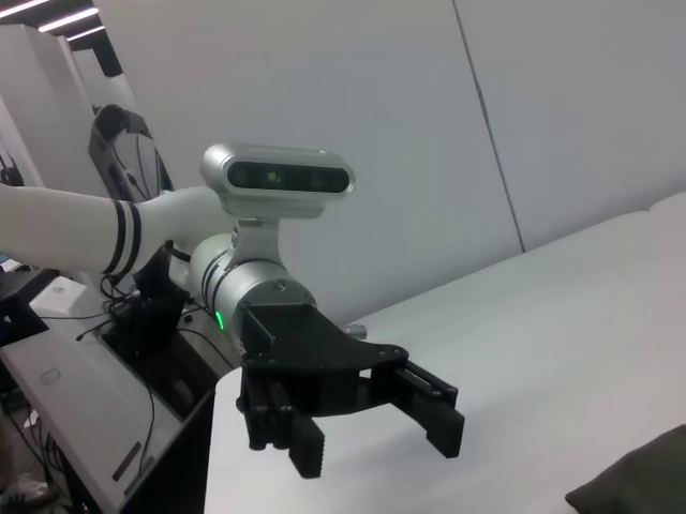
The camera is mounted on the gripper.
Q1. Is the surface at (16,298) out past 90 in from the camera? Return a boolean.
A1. False

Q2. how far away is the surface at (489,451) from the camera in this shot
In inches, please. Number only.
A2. 19.4

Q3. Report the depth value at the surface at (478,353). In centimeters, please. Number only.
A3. 64.6

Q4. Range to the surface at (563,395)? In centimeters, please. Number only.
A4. 52.7

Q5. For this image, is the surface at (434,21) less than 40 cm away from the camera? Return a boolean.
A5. False

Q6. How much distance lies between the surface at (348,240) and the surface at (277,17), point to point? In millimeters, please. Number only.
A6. 284

